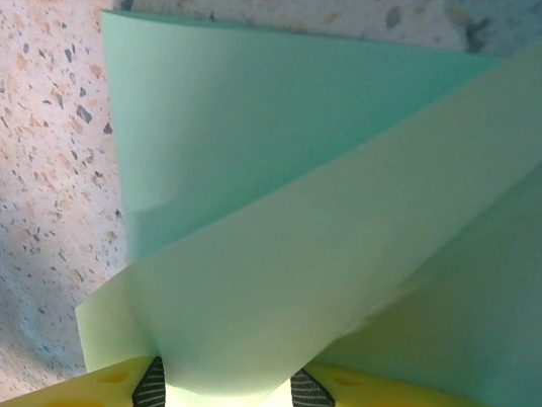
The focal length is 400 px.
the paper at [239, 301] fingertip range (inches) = 0.9
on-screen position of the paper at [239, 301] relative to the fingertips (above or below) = above
